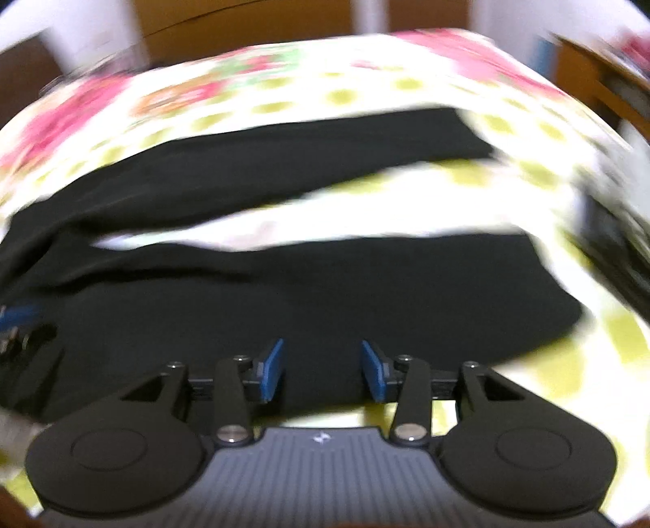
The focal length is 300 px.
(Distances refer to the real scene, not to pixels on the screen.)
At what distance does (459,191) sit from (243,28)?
2233 millimetres

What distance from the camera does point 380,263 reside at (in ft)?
0.61

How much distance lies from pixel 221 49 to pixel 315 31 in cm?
70.0

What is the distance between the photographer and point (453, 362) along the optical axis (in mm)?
149

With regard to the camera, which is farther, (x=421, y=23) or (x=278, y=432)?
(x=421, y=23)

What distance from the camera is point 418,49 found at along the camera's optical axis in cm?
64.5

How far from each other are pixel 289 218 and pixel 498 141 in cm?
28.6

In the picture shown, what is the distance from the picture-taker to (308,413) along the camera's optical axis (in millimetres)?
143

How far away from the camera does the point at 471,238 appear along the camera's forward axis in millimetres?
197

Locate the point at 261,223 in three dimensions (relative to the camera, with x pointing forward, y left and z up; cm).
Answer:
(27.9, 5.4, 4.6)

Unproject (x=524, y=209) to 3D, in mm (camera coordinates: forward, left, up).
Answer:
(256, -209, 64)

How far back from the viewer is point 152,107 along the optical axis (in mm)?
615

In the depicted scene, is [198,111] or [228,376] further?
[198,111]

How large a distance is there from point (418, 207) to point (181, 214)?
22.8cm

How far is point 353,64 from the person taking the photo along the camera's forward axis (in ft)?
1.80

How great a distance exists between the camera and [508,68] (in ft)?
1.91

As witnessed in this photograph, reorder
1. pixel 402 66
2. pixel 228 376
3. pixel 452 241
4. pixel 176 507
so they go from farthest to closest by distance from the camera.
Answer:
pixel 402 66, pixel 452 241, pixel 228 376, pixel 176 507
